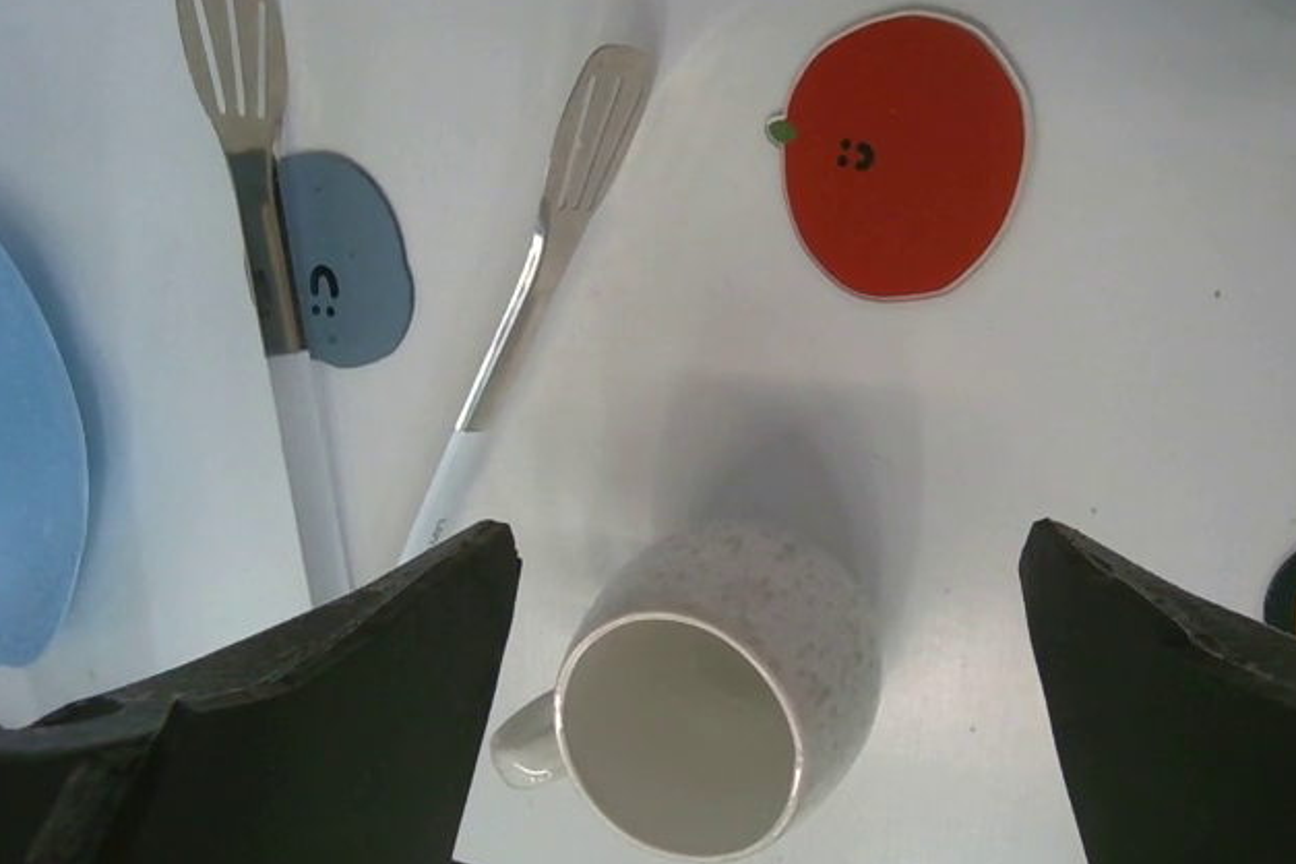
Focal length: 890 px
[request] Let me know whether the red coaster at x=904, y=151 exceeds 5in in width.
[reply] No.
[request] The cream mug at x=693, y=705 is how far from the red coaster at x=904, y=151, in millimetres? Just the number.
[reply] 200
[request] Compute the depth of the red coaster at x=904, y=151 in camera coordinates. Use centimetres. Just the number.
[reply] 28.2
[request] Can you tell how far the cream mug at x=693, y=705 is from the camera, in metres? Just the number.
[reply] 0.313
